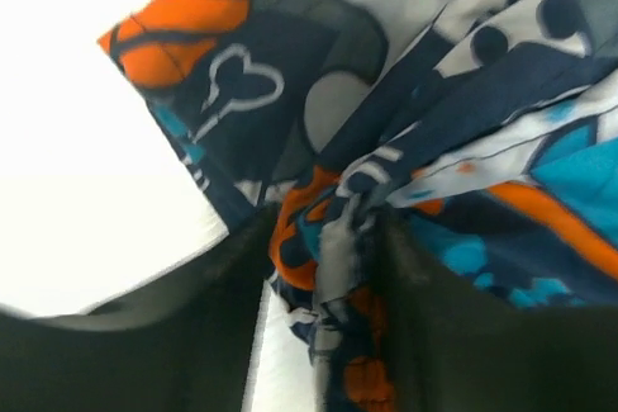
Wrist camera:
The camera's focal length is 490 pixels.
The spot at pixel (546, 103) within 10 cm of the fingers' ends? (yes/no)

Yes

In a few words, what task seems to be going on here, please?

Gripping a piece of patterned cloth

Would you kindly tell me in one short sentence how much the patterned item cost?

I can't tell its price from the photo.

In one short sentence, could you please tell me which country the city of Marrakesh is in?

Marrakesh is in Morocco.

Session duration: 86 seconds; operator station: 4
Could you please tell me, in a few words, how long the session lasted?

86 seconds

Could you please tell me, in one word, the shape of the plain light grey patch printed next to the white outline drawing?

Oval

